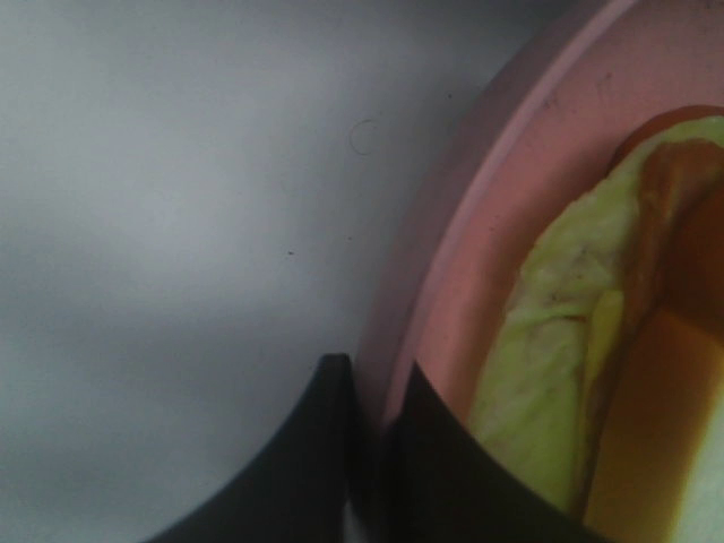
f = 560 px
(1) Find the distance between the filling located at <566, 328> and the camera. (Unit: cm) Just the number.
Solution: 12.1
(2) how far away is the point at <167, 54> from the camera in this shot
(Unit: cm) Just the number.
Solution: 19.0
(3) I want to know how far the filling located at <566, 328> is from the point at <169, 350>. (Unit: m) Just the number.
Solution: 0.153
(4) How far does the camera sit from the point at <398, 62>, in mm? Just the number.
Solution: 233
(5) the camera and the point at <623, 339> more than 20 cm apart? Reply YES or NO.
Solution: NO
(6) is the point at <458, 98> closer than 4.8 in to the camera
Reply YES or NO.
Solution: NO
